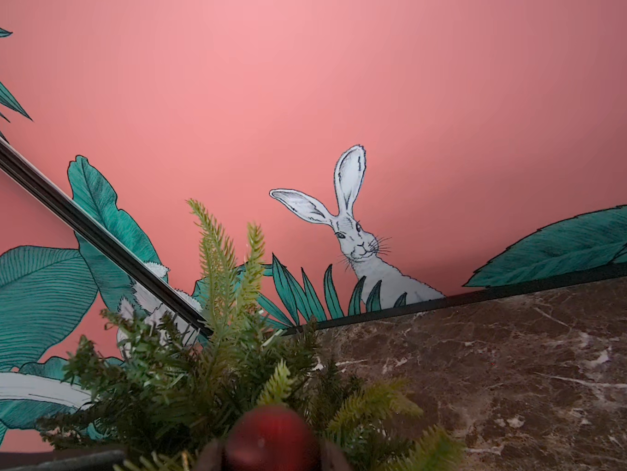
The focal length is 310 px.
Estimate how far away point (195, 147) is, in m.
0.493
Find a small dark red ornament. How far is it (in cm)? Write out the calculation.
Pixel: (271, 470)
Opposite edges: (223, 461), (320, 467)
Apparent size = √((320 − 223)² + (467 − 461)²) = 97 px
True size ≈ 2.5 cm
Depth = focal length × true size ÷ apparent size = 310 × 2.5 ÷ 97 = 8.0 cm
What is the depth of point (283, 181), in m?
0.478
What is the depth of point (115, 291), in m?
0.750
